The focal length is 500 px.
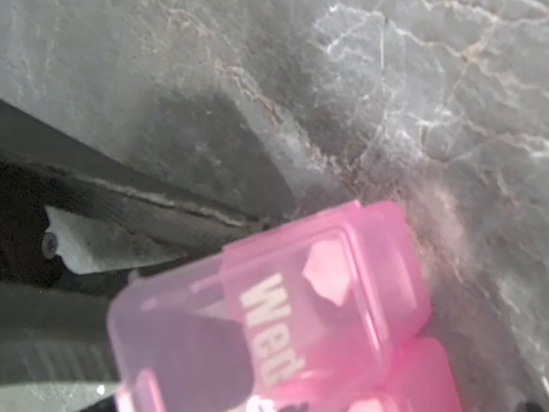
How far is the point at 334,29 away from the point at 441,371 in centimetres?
7.5

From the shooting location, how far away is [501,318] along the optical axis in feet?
0.32

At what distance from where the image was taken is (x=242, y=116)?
134 millimetres

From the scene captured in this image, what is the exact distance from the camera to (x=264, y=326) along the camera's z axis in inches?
3.57

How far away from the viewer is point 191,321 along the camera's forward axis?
0.09m

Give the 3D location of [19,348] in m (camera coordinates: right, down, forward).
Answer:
(-0.036, 0.019, 0.090)

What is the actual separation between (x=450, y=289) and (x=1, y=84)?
0.17 m

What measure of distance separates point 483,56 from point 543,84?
0.044ft

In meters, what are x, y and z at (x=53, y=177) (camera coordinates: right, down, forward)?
(-0.045, -0.007, 0.123)

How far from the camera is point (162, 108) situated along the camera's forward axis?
0.15 meters

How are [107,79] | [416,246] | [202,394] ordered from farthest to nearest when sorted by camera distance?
1. [107,79]
2. [416,246]
3. [202,394]

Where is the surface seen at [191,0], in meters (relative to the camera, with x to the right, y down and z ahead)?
(-0.021, -0.052, 0.139)

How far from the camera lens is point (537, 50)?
84 mm

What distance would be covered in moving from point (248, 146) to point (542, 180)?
7.5 centimetres

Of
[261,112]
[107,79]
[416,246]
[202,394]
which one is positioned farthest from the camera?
[107,79]

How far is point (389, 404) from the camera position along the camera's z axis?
0.09 meters

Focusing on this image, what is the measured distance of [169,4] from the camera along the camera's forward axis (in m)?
0.14

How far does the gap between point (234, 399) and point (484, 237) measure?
5.4 centimetres

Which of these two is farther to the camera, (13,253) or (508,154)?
(13,253)

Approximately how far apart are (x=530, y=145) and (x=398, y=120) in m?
0.03

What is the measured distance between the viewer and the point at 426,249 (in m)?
0.11

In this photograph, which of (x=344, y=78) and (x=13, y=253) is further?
(x=13, y=253)

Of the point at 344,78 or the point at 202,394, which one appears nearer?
the point at 202,394
